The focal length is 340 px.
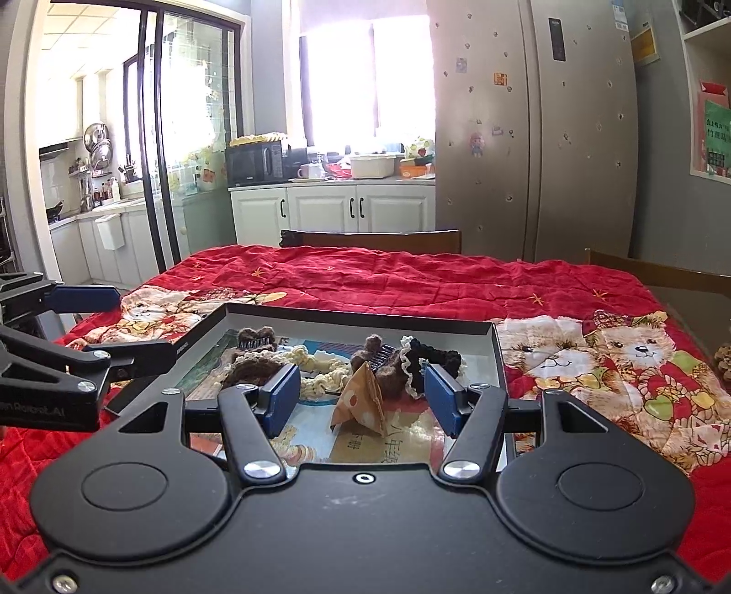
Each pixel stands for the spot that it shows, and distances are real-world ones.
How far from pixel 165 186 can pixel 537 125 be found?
1928 millimetres

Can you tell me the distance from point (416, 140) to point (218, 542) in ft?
6.776

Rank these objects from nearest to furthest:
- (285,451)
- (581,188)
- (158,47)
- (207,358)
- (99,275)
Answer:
(285,451), (207,358), (581,188), (158,47), (99,275)

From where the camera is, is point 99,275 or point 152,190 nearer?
point 152,190

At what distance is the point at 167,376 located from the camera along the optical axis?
300 millimetres

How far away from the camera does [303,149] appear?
2097 mm

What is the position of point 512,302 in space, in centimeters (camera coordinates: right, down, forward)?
(21.0, 2.0, 44.7)

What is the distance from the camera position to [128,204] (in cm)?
231.3

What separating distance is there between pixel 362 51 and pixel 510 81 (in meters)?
1.306

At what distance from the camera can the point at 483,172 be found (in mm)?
1275

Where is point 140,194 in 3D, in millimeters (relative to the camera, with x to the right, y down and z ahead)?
(-2179, -914, 2724)

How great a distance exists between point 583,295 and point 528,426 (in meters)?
0.458

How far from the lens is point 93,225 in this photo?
250.1 cm

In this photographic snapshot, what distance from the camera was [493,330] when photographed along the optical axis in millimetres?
326

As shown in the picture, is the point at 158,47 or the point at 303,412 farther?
the point at 158,47

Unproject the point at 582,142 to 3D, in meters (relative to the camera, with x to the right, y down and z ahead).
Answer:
(0.890, -0.591, 1.081)

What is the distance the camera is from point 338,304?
1.543 ft

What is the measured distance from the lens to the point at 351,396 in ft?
0.799

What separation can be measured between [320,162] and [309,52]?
3.084 ft

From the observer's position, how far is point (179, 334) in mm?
410

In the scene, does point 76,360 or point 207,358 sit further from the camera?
point 207,358

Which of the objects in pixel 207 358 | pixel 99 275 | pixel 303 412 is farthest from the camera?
pixel 99 275

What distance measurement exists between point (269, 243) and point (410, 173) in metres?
0.997
